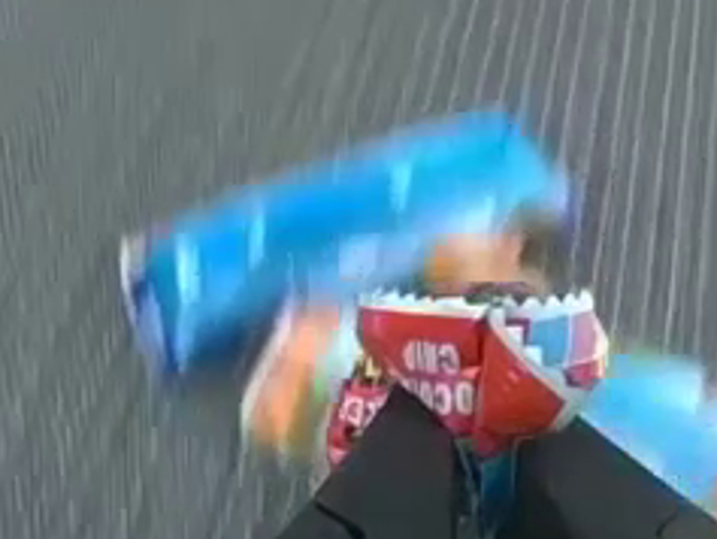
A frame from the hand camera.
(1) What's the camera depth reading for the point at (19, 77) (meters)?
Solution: about 0.306 m
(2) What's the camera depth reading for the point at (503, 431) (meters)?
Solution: about 0.091 m
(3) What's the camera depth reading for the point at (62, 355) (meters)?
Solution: about 0.259 m
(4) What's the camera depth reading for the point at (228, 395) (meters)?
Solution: about 0.253 m
